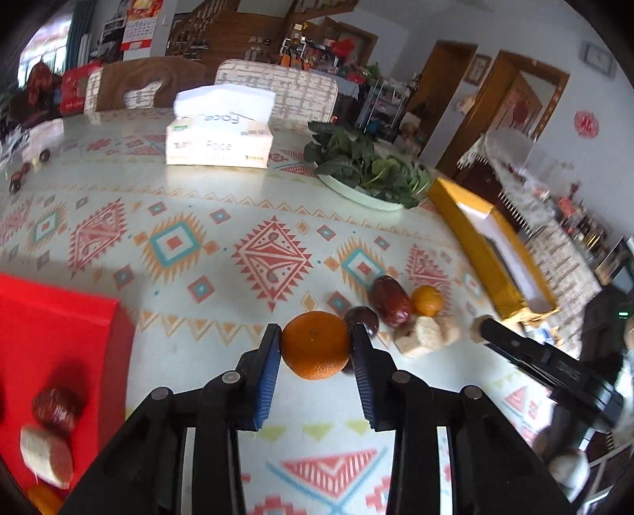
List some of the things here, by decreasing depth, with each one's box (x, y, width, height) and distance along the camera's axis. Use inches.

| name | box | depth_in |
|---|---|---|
| white patterned chair | [215, 59, 123, 71] | 25.9 |
| yellow cardboard box | [428, 178, 130, 144] | 14.7 |
| green leafy vegetable | [304, 122, 127, 87] | 12.3 |
| plate | [317, 175, 87, 37] | 12.2 |
| tissue pack | [166, 113, 107, 55] | 10.1 |
| beige food chunk | [434, 315, 29, 30] | 7.4 |
| beige food chunk | [394, 316, 49, 42] | 7.0 |
| dark purple round fruit | [344, 306, 35, 32] | 7.0 |

